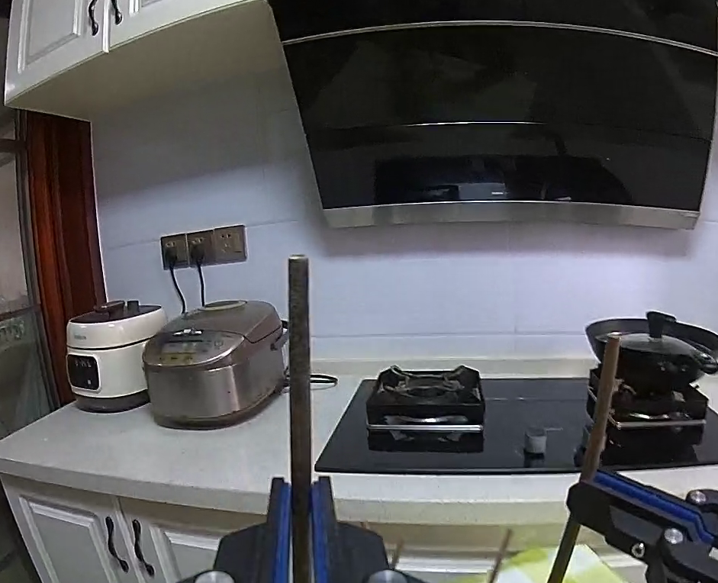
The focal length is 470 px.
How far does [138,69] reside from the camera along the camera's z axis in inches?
38.22

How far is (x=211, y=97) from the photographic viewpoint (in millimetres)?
1188

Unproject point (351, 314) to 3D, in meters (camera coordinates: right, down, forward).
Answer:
(-0.019, 0.059, 1.197)

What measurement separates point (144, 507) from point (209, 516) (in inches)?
5.24

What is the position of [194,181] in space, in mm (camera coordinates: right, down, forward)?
(-440, -317, 1225)

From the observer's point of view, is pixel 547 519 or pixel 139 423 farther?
pixel 139 423

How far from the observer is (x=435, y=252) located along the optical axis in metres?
1.142

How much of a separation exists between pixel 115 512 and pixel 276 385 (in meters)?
0.453

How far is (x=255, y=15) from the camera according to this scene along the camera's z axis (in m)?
0.836

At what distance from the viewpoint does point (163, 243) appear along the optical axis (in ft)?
4.139

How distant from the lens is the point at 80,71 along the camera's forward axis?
2.912 ft

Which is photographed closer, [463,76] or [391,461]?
[391,461]

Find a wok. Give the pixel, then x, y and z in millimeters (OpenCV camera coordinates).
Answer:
(655, 340), at (573, 66, 777)

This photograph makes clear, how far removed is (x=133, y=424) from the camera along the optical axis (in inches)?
35.96

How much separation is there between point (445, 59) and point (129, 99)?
0.881m

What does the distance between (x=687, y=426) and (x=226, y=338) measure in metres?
0.916

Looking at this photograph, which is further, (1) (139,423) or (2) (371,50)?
(1) (139,423)

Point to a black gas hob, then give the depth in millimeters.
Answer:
(532, 433), 680 millimeters

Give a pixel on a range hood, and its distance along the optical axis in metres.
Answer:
[494, 80], 0.835 metres

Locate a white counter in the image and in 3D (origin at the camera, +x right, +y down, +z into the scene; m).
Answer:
(166, 455), at (-0.343, 0.288, 0.754)

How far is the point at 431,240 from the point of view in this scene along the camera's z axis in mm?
1139

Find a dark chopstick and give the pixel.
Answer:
(301, 410)
